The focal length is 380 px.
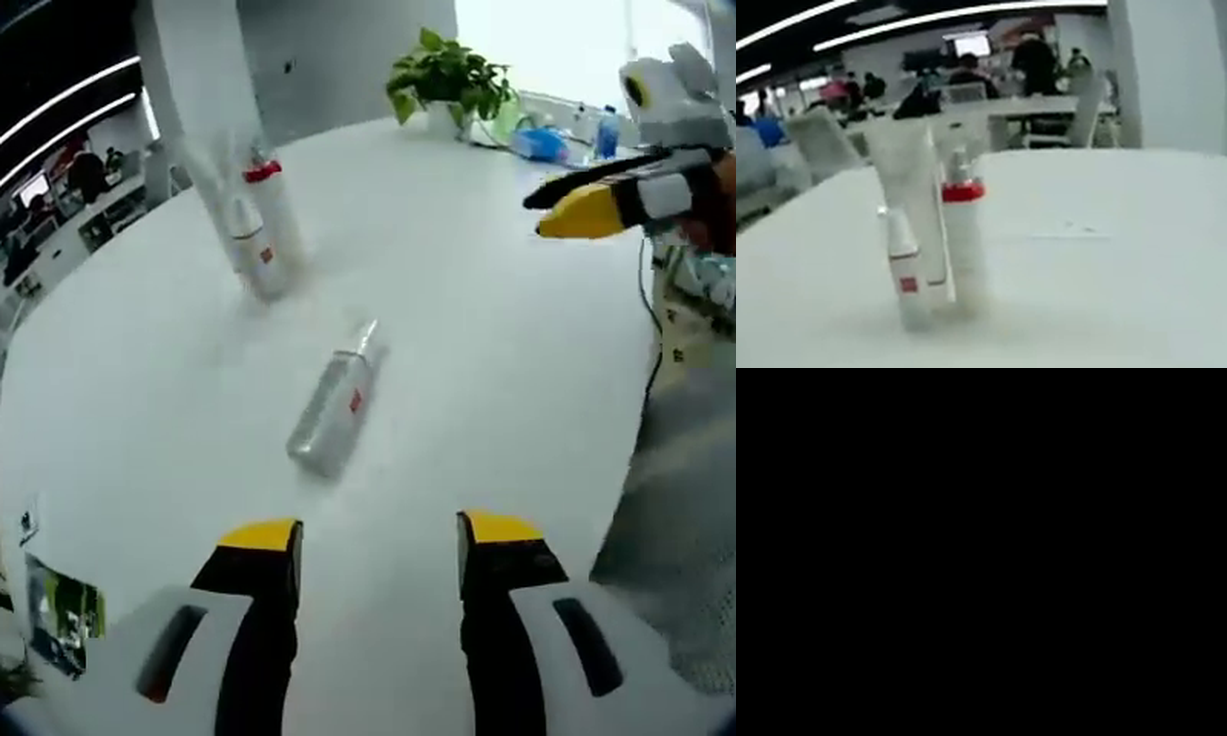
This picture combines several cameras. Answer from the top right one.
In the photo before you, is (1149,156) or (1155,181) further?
(1149,156)

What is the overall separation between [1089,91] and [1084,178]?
1.520 m

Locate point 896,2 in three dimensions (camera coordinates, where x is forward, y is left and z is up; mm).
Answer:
(5070, 1021, 2699)

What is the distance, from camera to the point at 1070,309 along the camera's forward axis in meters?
0.363

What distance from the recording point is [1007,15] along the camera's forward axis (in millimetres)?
5347

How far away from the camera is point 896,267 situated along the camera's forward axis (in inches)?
12.79

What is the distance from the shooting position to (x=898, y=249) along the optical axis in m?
0.322

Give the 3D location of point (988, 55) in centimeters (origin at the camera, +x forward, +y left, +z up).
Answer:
(490.9, -17.3, 171.1)

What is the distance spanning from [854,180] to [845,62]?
4926 millimetres

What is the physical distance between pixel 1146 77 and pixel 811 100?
173.87 inches

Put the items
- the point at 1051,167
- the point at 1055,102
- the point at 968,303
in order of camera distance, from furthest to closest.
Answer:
the point at 1055,102, the point at 1051,167, the point at 968,303

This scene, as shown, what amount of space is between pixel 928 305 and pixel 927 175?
13.4cm

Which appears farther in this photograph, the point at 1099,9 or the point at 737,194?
the point at 1099,9

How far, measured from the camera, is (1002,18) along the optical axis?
535.7cm

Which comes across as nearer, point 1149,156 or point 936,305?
point 936,305

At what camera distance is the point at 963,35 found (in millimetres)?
4910

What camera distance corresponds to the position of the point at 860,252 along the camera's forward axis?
542mm

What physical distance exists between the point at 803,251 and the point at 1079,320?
458 mm

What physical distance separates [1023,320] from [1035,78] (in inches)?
157.61

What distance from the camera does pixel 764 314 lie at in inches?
15.56

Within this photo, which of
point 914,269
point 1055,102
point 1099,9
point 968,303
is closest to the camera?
point 914,269

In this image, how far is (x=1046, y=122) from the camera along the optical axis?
2528mm

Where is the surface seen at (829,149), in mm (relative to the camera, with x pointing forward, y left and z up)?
(1931, 789, 208)
